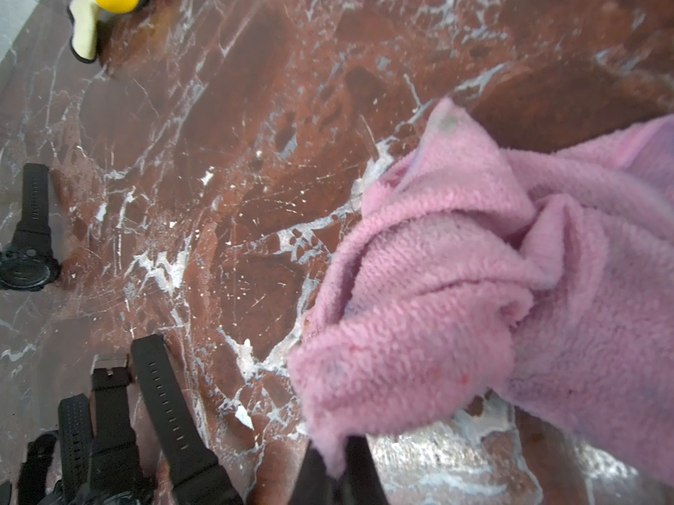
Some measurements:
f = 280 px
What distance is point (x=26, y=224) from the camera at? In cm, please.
About 30 cm

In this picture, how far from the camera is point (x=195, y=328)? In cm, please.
About 21 cm

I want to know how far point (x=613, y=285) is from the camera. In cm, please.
About 10 cm

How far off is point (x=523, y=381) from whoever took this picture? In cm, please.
About 11 cm

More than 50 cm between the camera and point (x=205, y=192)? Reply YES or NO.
NO

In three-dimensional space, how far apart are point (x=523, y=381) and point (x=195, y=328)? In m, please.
About 0.20 m

